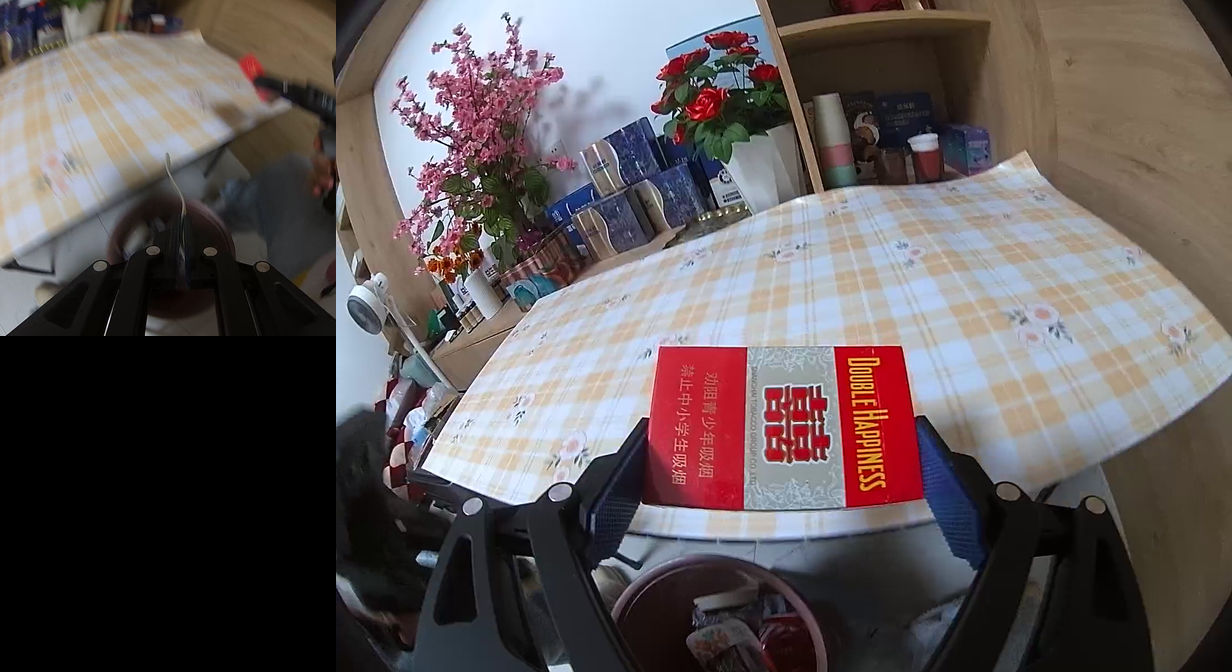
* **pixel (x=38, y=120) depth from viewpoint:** 21.0 cm
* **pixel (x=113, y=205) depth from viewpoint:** 17.8 cm
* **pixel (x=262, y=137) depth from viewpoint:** 77.0 cm
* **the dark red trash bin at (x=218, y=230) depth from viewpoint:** 35.6 cm
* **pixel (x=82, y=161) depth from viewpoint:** 19.0 cm
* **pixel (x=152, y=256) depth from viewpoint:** 7.1 cm
